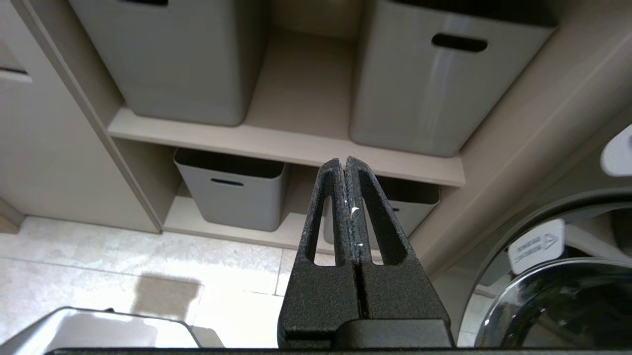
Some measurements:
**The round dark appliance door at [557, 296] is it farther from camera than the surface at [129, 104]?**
no

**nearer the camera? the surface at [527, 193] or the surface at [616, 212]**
the surface at [616, 212]

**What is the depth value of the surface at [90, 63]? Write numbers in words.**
fifty-six centimetres

